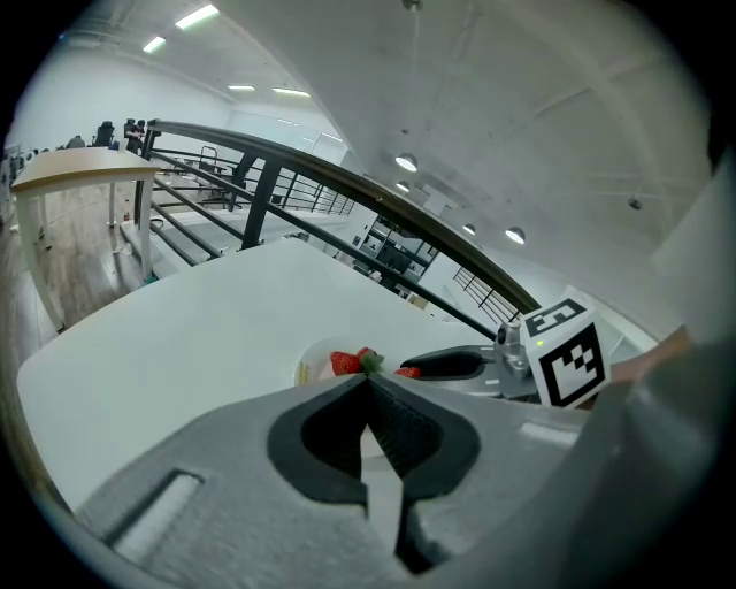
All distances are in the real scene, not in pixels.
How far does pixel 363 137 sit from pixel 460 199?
12.487ft

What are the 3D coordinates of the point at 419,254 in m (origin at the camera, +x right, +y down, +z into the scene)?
(2.600, -1.782, 8.169)

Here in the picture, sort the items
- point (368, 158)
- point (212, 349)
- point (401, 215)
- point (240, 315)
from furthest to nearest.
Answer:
point (368, 158)
point (401, 215)
point (240, 315)
point (212, 349)

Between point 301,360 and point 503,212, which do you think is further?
point 503,212

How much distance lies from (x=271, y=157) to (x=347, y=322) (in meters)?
0.660

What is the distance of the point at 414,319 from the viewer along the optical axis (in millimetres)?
452

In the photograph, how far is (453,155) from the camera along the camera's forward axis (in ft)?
11.458

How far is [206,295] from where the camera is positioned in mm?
183

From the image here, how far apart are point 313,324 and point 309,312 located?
1.11 inches

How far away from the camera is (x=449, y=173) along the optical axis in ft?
14.072

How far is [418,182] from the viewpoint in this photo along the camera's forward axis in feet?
19.188

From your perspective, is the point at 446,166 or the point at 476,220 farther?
the point at 476,220

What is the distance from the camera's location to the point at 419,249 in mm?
8061

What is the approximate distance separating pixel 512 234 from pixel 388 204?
4.539m

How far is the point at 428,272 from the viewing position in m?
8.167

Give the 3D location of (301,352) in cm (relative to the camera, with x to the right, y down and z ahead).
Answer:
(-7.9, 7.6, 20.1)

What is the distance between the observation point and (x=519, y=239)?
10.721 feet

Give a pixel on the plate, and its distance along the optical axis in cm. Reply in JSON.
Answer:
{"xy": [308, 367], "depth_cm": 17.9}
